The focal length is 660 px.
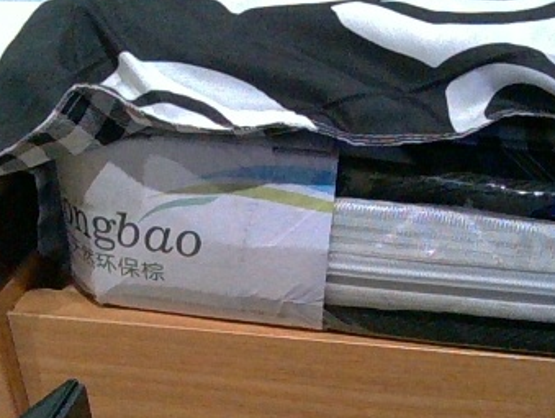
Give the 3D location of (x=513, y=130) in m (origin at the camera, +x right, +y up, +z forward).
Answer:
(0.088, 0.029, 0.247)

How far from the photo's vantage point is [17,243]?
0.300 metres

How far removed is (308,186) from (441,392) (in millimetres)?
108

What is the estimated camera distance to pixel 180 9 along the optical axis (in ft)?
0.911

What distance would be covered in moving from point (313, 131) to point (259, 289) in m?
0.073

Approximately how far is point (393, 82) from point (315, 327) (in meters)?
0.106

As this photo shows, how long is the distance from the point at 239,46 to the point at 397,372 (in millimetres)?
150

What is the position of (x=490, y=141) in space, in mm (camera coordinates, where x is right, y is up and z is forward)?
(81, 25, 252)

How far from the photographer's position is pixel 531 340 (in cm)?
26.1

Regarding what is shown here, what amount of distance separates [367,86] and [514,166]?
0.215 feet

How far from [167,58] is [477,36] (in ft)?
0.388

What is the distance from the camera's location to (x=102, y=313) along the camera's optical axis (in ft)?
0.946

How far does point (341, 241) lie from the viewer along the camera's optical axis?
0.264m

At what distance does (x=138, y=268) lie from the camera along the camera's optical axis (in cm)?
28.4

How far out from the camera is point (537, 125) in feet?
0.794

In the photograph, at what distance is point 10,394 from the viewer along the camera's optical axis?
1.003 feet

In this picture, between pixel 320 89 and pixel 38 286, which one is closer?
pixel 320 89

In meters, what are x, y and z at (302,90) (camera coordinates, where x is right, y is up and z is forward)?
(0.009, 0.043, 0.246)

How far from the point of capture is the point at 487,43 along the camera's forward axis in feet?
0.807
